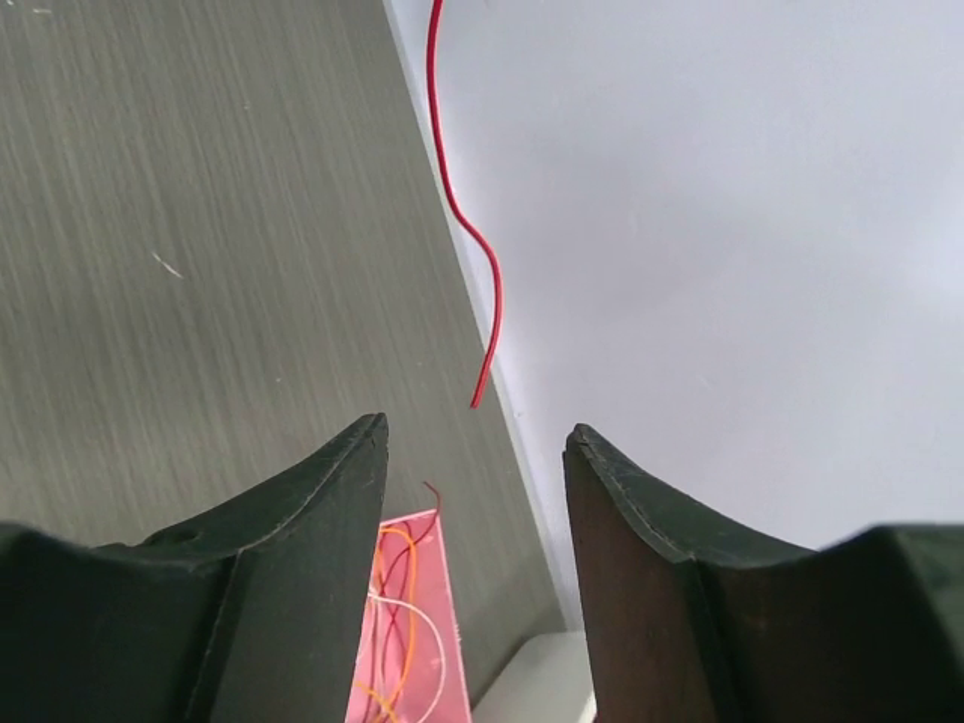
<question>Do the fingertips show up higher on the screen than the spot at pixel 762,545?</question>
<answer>Yes</answer>
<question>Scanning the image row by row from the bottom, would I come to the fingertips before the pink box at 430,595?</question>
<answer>No</answer>
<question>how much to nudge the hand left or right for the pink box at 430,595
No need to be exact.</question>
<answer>Left by 4 cm</answer>
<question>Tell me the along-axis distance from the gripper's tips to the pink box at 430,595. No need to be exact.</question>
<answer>7 cm</answer>
